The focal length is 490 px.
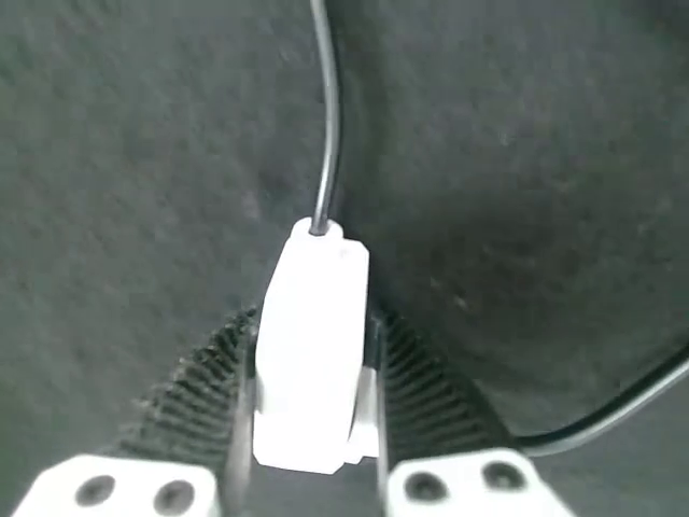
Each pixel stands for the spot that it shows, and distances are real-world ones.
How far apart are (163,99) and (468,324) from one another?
0.294ft

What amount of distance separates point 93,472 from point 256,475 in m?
0.099

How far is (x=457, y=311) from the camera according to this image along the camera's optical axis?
12.5cm

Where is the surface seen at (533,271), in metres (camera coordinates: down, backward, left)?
(0.005, -0.117, -0.047)

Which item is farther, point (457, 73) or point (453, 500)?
point (457, 73)

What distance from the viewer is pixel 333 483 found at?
166 millimetres

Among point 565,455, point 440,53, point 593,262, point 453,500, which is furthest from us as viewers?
point 565,455

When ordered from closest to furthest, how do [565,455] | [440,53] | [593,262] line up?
[440,53]
[593,262]
[565,455]

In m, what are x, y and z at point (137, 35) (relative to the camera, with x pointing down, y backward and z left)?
(-0.041, -0.094, 0.039)

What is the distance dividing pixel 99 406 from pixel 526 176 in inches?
5.45

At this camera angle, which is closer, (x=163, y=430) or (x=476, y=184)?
(x=163, y=430)

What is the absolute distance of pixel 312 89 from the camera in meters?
0.098

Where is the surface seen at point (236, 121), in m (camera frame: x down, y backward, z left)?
(-0.027, -0.102, 0.021)

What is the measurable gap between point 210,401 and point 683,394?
0.421ft

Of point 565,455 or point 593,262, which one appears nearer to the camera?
point 593,262

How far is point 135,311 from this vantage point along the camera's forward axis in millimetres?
131

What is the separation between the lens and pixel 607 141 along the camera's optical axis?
101mm

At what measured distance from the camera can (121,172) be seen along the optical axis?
0.110 m

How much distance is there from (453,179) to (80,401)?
0.422ft

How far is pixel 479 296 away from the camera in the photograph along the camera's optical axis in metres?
0.122

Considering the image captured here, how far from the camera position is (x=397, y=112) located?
0.327 ft

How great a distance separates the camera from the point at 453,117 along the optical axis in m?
0.100

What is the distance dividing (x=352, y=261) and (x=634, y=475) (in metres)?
0.123
